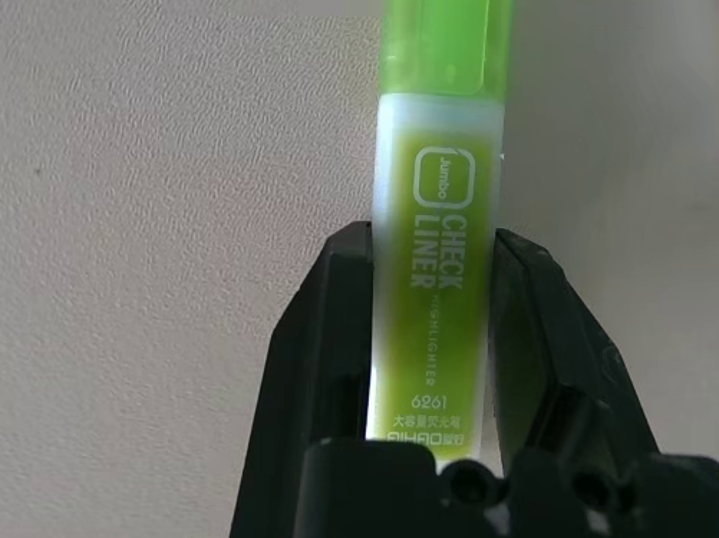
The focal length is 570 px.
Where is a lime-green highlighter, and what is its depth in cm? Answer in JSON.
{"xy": [444, 60], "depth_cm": 10.1}
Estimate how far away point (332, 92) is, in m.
0.117
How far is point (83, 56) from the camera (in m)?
0.113
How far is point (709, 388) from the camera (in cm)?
12.5
